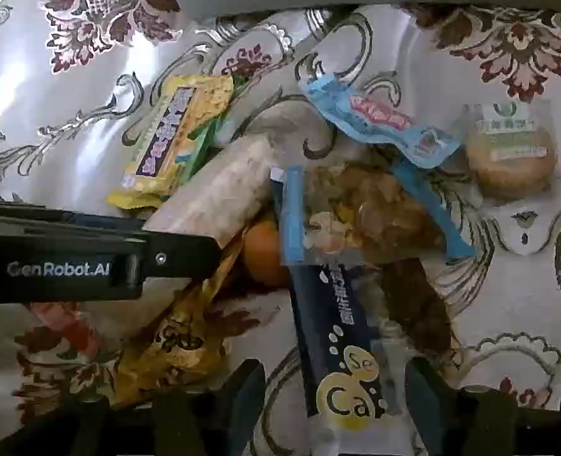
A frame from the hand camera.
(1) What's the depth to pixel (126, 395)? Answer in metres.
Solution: Roughly 0.198 metres.
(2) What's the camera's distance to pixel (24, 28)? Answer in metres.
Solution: Pixel (24, 28) sits about 0.358 metres away.
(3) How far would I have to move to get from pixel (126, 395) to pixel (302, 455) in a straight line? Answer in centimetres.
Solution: About 8.8 centimetres apart.
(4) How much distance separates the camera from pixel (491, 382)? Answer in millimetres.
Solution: I'd estimate 164 millimetres.
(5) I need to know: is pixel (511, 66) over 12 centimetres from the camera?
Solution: yes
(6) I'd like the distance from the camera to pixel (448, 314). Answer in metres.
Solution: About 0.189 metres.
